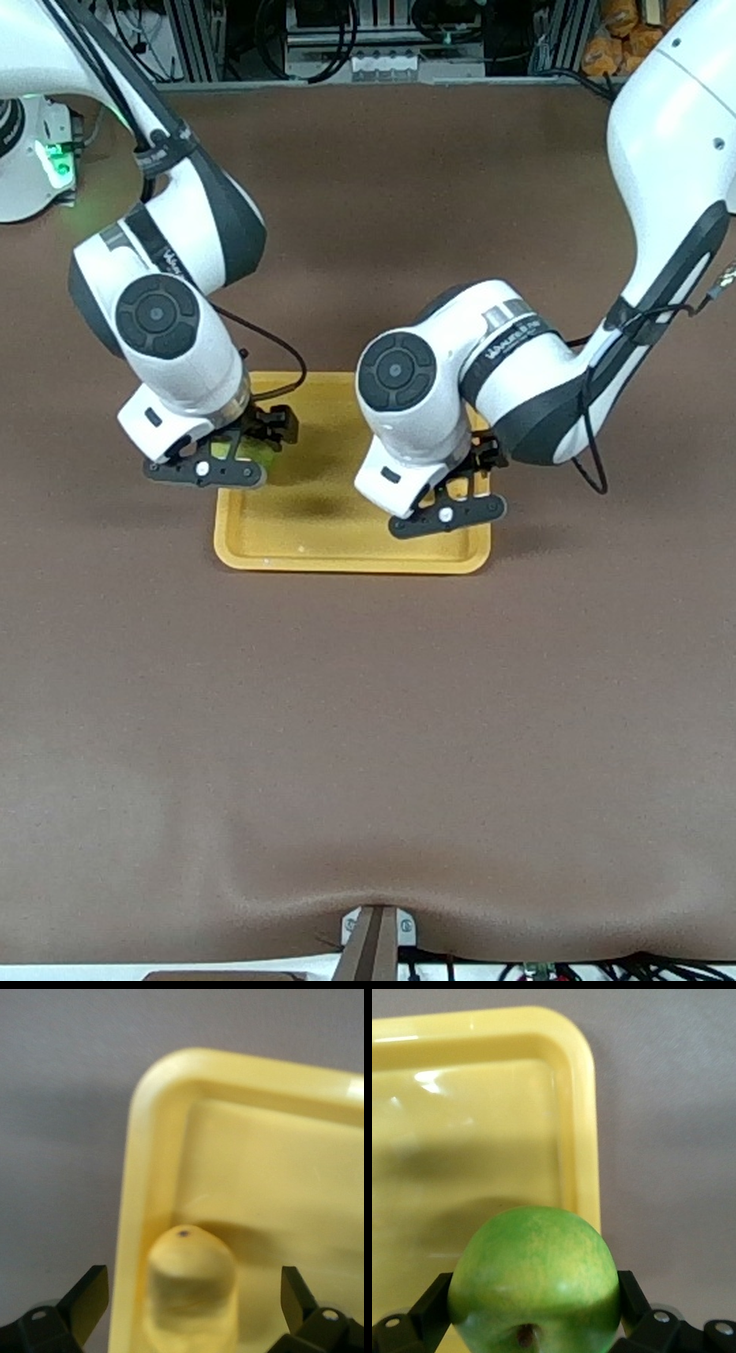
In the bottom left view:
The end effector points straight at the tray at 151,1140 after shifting 2.6 centimetres left and 8.1 centimetres up.
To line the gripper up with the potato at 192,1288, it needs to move 0.1 centimetres left.
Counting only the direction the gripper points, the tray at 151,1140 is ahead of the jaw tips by 1.5 centimetres.
